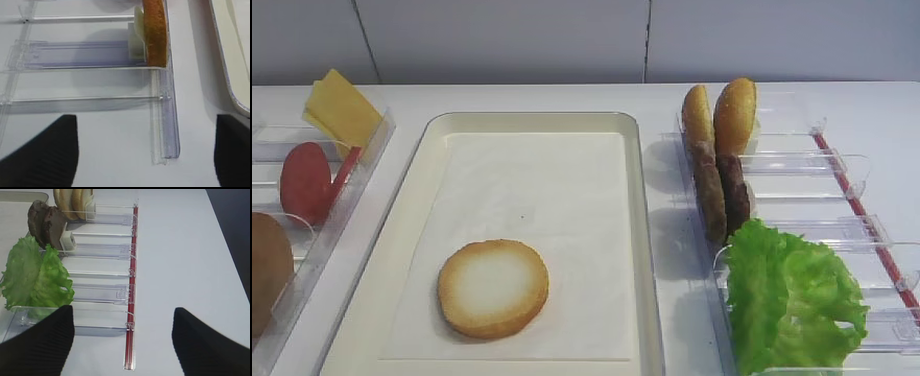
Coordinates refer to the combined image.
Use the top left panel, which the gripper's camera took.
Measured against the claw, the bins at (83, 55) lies left.
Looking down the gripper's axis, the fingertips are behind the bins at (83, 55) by 22.3 cm.
